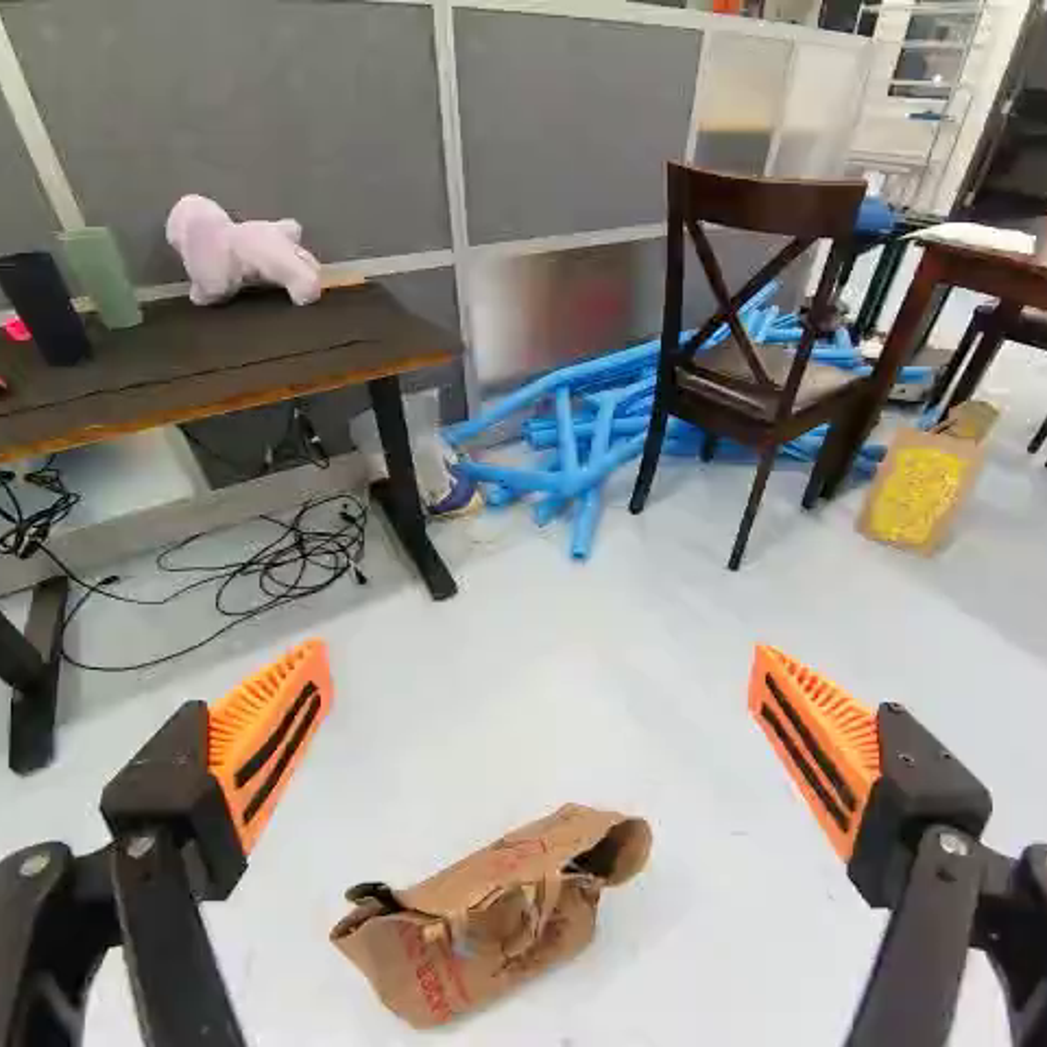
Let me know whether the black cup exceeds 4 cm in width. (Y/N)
Y.
